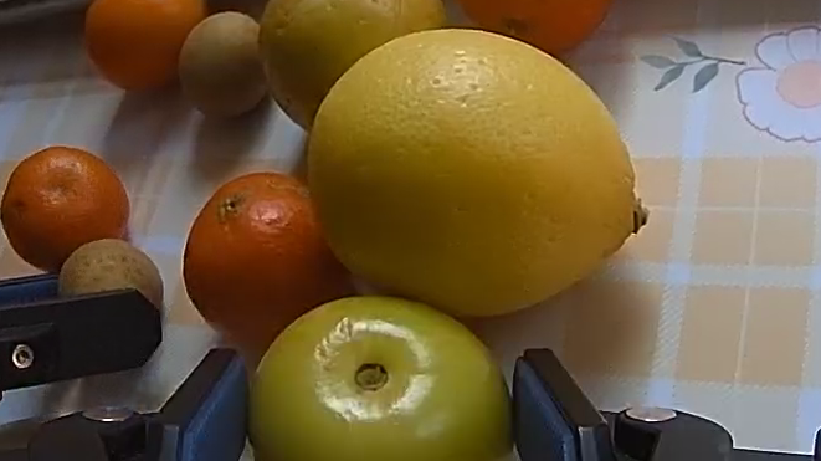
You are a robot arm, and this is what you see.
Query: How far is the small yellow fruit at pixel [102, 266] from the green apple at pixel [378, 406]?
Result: Roughly 115 mm.
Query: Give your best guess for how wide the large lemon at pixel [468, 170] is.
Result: My estimate is 58 mm.
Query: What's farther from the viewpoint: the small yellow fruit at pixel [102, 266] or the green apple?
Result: the small yellow fruit
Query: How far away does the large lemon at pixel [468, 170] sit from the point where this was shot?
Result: Approximately 158 mm.
